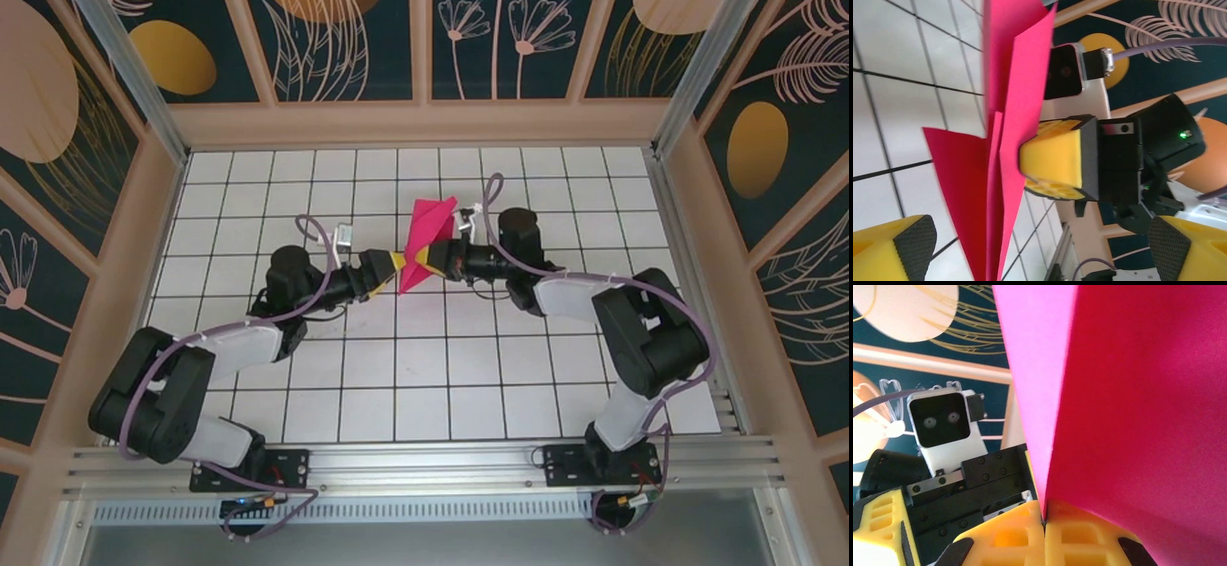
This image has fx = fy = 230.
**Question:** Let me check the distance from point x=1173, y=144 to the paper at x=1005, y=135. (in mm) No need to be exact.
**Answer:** 185 mm

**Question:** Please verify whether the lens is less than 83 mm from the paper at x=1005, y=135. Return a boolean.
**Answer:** False

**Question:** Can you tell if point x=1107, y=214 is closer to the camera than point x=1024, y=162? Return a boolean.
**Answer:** False

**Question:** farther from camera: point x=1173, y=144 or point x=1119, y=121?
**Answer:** Point x=1173, y=144

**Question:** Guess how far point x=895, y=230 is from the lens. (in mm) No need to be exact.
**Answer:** 77 mm

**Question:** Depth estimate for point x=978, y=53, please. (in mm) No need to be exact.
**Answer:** 475 mm

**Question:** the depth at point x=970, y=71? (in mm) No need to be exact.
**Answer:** 424 mm

